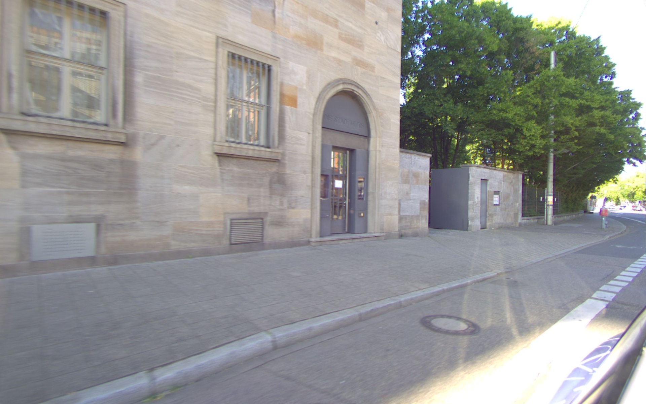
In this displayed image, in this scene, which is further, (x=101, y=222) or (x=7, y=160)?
(x=101, y=222)

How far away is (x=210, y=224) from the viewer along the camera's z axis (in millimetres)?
7109

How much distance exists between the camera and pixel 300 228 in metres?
8.71

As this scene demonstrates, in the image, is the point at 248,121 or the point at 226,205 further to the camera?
the point at 248,121

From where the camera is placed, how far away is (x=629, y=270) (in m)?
7.38

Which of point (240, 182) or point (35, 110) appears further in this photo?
point (240, 182)

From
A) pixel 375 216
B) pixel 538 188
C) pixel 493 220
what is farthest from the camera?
pixel 538 188

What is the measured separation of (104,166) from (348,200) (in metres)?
6.65

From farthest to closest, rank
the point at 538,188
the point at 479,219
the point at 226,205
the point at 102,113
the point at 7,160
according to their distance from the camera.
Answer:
the point at 538,188 > the point at 479,219 > the point at 226,205 > the point at 102,113 > the point at 7,160

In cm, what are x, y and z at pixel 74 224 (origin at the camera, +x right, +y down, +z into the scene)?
(-409, 42, 559)

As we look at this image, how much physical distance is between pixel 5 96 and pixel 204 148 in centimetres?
308

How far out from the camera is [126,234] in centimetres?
609

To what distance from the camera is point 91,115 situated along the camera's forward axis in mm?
5939

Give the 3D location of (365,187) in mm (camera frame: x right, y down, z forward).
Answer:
(1516, -344, 10705)

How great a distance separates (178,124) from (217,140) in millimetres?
812

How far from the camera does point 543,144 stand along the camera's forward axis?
751 inches

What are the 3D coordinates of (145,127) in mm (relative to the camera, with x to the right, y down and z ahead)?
(-3272, -1286, 6294)

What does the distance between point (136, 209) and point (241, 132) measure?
279 centimetres

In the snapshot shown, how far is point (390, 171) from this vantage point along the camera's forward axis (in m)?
11.1

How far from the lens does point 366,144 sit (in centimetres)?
1074

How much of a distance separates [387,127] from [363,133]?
100 cm

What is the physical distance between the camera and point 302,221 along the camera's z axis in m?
8.74

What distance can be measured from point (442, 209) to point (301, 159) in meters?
11.1
